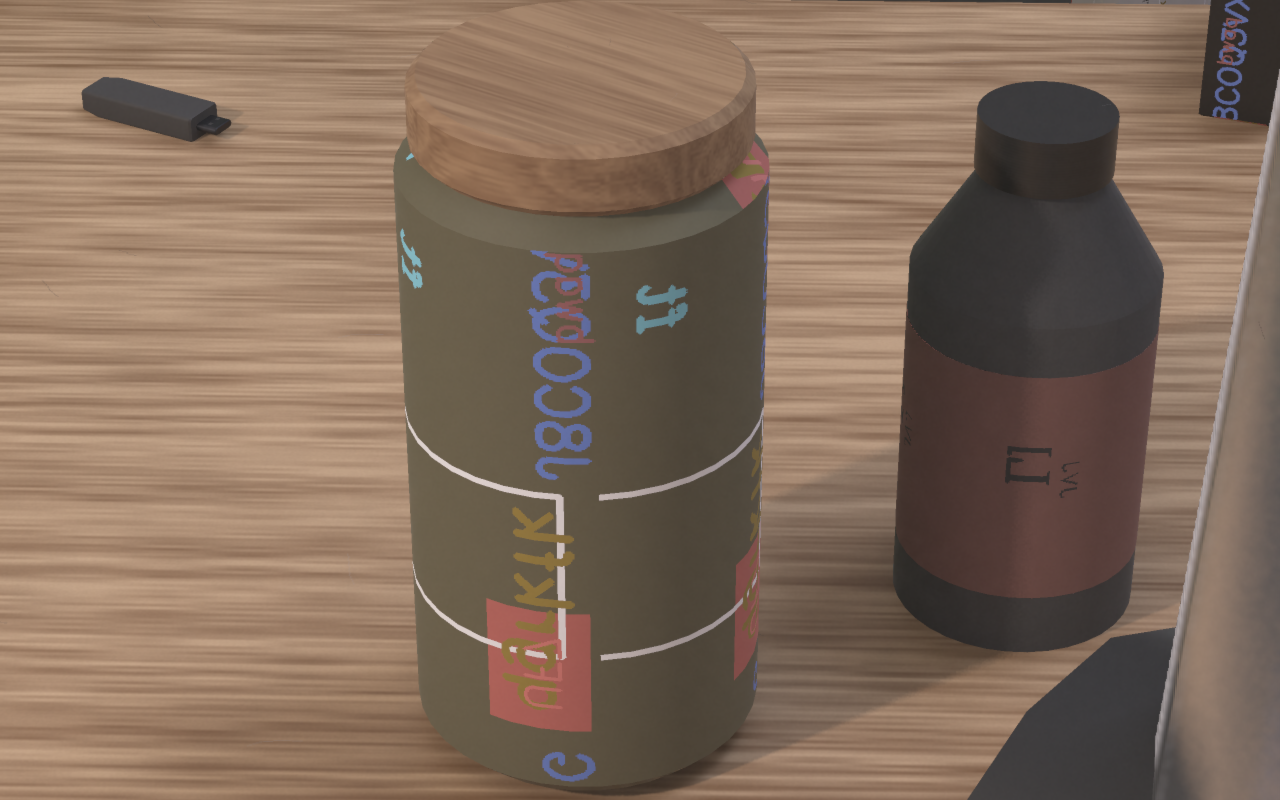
In this photo, of the plug @ column 153, row 108 and the bottle @ column 1027, row 383, the one closer to the camera is the bottle.
From the viewpoint of this photo, the spot at pixel column 562, row 663 is 60.9 cm away.
Comparing how far the jar @ column 584, row 388 and the spot at pixel column 908, row 401 are from the camera, the nearer is the jar @ column 584, row 388.
Seen from the camera, the spot at pixel column 543, row 35 lies at a depth of 59.2 cm.
Between the spot at pixel column 553, row 441 and the spot at pixel column 399, row 489, the greater distance from the camera belongs to the spot at pixel column 399, row 489.
